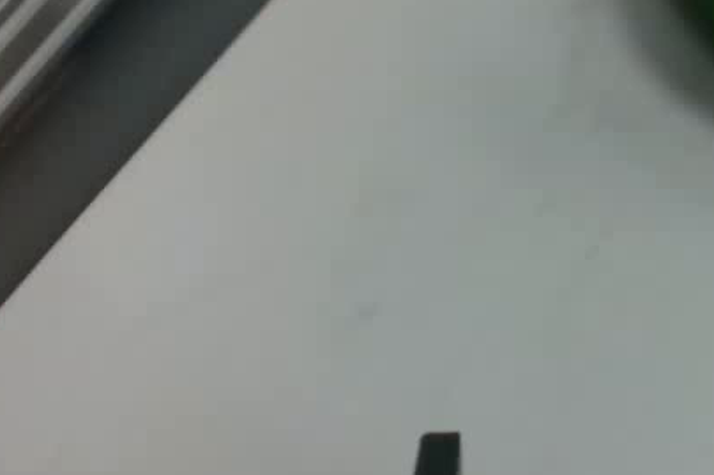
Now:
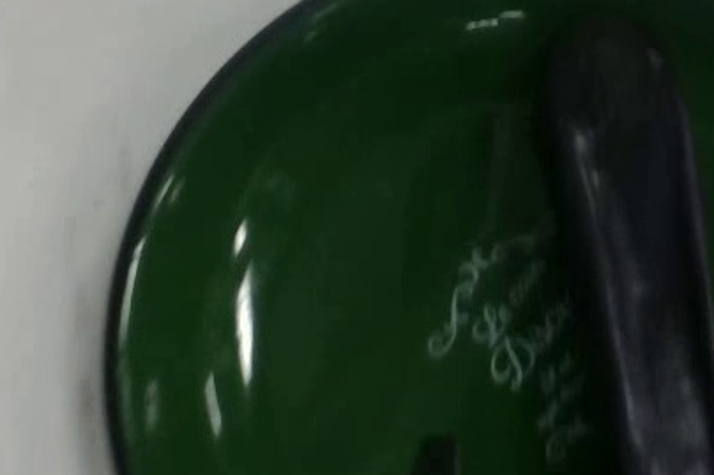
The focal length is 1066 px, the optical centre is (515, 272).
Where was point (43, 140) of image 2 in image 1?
out of view
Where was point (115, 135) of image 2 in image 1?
out of view
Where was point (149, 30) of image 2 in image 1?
out of view
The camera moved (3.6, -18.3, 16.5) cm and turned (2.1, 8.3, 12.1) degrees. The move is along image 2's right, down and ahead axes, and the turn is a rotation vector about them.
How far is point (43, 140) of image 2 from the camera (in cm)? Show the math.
Same point in image 1: out of view, so can't triangulate
Depth ≈ 31.5 cm
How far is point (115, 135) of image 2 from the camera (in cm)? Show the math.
Same point in image 1: out of view, so can't triangulate
Depth ≈ 31.6 cm
